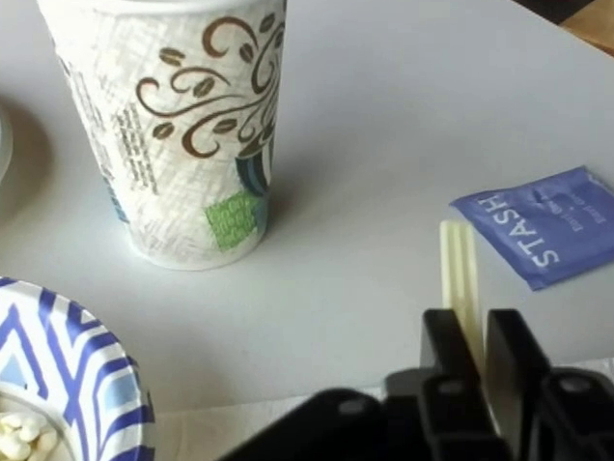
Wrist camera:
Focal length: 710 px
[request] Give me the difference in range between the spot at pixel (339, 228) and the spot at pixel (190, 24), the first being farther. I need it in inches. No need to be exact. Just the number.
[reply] 4
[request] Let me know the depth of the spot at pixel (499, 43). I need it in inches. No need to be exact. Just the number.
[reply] 18
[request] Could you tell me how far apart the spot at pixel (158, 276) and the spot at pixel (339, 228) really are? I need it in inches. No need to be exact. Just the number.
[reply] 3
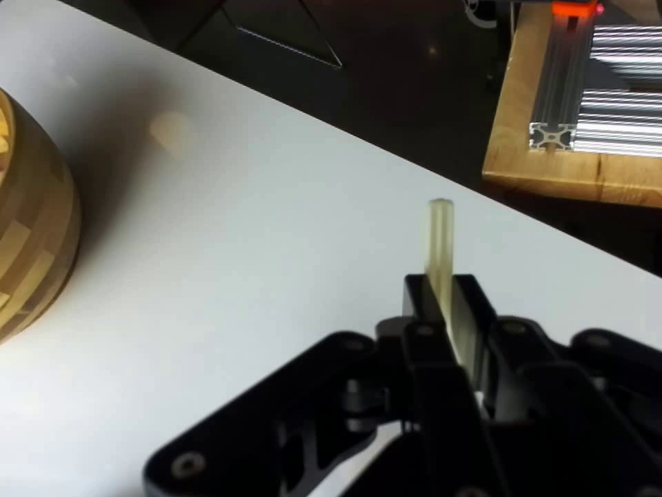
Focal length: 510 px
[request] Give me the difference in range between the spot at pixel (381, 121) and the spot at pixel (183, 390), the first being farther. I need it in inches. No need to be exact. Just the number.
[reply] 45
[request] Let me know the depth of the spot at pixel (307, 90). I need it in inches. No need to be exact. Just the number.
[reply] 68
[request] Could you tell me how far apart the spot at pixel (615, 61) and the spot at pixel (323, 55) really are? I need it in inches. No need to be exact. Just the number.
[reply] 57
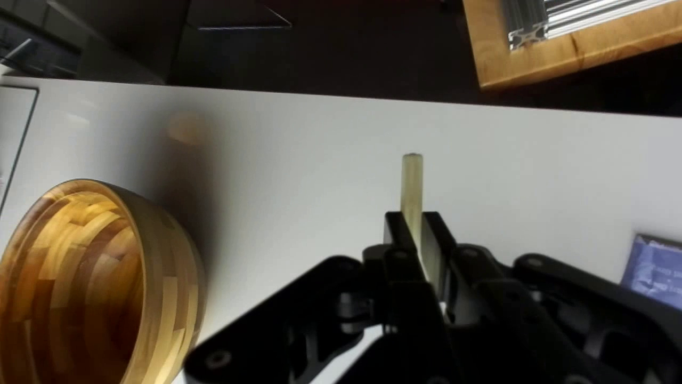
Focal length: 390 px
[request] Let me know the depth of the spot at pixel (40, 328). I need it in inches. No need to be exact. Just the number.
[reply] 21
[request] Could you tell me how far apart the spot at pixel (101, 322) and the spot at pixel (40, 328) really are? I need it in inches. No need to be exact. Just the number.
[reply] 3
